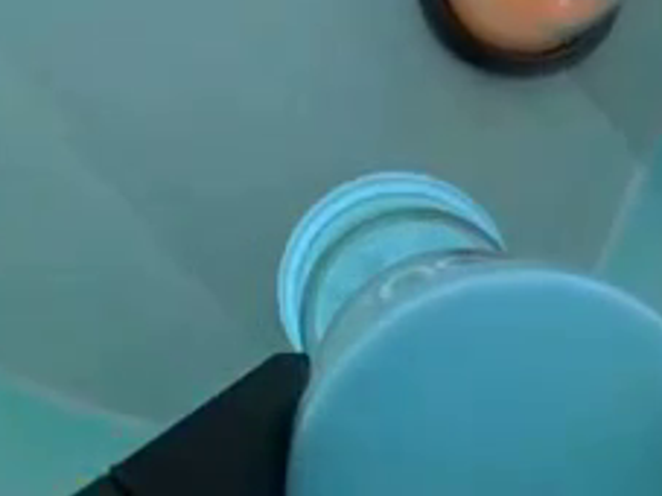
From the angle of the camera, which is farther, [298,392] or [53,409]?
[53,409]

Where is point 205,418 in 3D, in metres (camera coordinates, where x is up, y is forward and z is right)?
(-0.016, 0.089, -0.011)

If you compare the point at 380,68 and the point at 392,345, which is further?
the point at 380,68

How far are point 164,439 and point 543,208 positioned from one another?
0.146 m

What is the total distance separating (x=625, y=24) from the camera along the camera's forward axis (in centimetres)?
21.1

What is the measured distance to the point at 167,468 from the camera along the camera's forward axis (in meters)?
0.077

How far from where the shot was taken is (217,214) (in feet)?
0.698

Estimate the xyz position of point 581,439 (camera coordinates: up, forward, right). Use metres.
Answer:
(-0.018, 0.090, 0.024)

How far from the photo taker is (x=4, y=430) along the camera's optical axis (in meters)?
0.215

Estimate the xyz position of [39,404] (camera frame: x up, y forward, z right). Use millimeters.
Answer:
(-34, 215, -63)

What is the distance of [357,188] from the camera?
0.202 m

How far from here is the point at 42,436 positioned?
0.215 metres

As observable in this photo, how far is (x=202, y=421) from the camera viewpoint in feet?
0.289

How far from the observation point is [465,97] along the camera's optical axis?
21.2 cm

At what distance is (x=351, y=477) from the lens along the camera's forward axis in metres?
0.089

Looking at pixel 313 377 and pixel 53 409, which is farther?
pixel 53 409

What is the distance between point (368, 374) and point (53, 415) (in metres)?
0.144

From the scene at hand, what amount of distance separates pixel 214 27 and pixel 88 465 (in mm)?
100

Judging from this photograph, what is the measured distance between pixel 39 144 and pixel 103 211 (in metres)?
0.020

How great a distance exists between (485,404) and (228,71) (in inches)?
5.46

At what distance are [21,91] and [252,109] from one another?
0.162 feet
